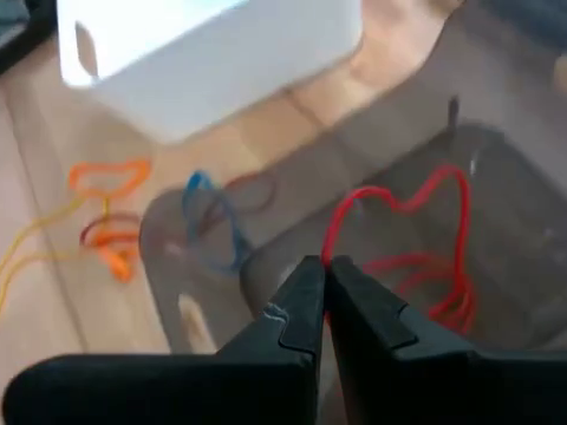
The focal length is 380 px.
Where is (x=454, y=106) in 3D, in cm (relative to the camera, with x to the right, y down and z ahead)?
(10.3, -6.4, 22.7)

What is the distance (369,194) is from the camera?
0.224 m

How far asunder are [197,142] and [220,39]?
8.4cm

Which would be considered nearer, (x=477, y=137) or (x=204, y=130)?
(x=477, y=137)

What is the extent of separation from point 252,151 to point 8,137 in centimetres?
26.1

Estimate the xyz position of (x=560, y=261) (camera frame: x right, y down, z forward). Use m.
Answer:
(0.133, 0.024, 0.180)

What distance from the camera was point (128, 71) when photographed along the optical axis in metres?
0.221

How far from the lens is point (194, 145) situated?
11.34 inches

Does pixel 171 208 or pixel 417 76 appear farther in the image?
pixel 417 76

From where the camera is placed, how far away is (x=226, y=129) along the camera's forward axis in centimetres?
28.5

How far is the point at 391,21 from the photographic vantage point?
0.274 metres

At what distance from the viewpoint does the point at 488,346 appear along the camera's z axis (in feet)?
0.575

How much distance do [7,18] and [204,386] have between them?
1.688 feet

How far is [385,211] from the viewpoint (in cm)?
21.7

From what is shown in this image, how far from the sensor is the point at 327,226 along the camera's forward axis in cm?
22.5

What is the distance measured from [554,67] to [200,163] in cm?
21.5

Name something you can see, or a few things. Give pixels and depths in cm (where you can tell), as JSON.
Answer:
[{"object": "smoky basket", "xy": [486, 190], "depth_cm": 20.4}, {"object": "red rubber band", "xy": [403, 218]}]

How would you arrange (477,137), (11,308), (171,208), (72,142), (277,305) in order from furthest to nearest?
1. (72,142)
2. (11,308)
3. (477,137)
4. (171,208)
5. (277,305)
